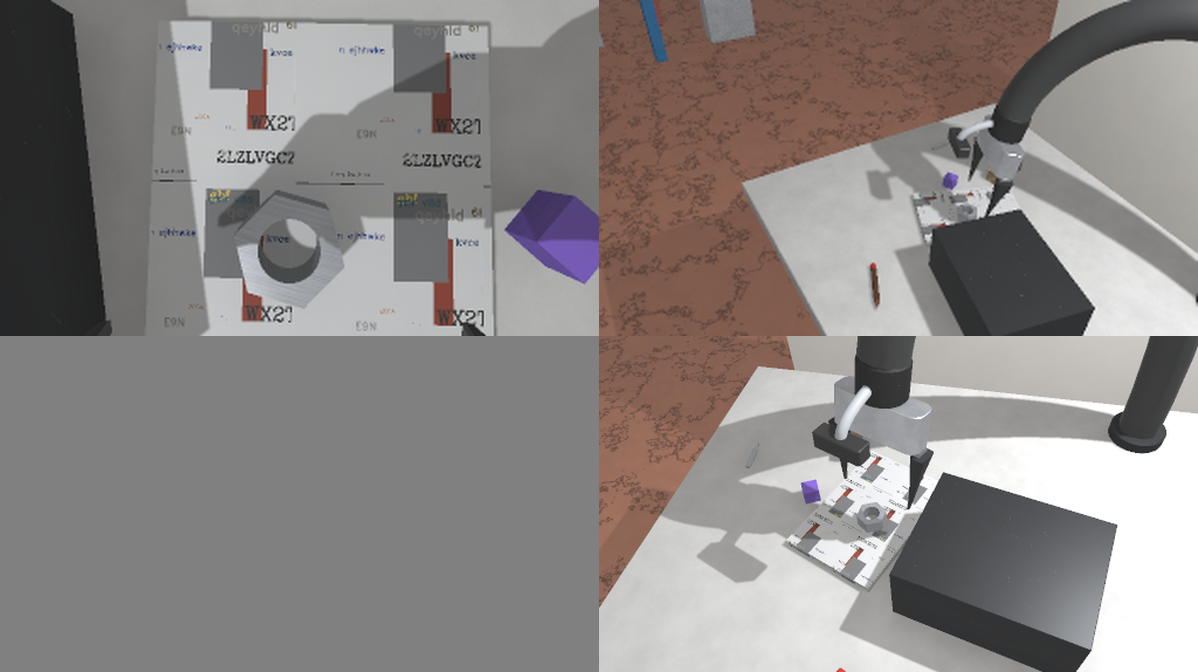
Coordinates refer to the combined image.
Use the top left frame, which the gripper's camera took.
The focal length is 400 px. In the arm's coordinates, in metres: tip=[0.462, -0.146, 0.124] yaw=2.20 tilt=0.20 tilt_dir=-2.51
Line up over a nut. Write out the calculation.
Nut: at (280, 277)
Spot straight below the gripper: (286, 291)
Error right in the image: about -0.003 m
Error up in the image: about 0.003 m
Image right, in the arm's axes = (cos(yaw), sin(yaw)) = (cos(2.20), sin(2.20)) = (-0.589, 0.808)
Image up, in the arm's axes = (-sin(yaw), cos(yaw)) = (-0.808, -0.589)
Move = error right * image right + error up * image up = -0.003 * (-0.589, 0.808) + 0.003 * (-0.808, -0.589) = (-0.001, -0.004) m
New position = tip + move = (0.462, -0.146) + (-0.001, -0.004) = (0.461, -0.150) m
Distance to move = sqrt((-0.001)^2 + (-0.004)^2) = 0.004 m
Lined up before the move (within 0.02 m)? 0.004 < 0.02, so yes
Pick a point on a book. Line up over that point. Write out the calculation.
Book: at (394, 214)
Spot straight below the gripper: (286, 291)
Error right in the image: about 0.046 m
Error up in the image: about 0.026 m
Image right, in the arm's axes = (cos(yaw), sin(yaw)) = (cos(2.20), sin(2.20)) = (-0.589, 0.808)
Image up, in the arm's axes = (-sin(yaw), cos(yaw)) = (-0.808, -0.589)
Move = error right * image right + error up * image up = 0.046 * (-0.589, 0.808) + 0.026 * (-0.808, -0.589) = (-0.048, 0.022) m
New position = tip + move = (0.462, -0.146) + (-0.048, 0.022) = (0.414, -0.124) m
Distance to move = sqrt((-0.048)^2 + 0.022^2) = 0.053 m
Lined up before the move (within 0.02 m)? 0.053 >= 0.02, so no
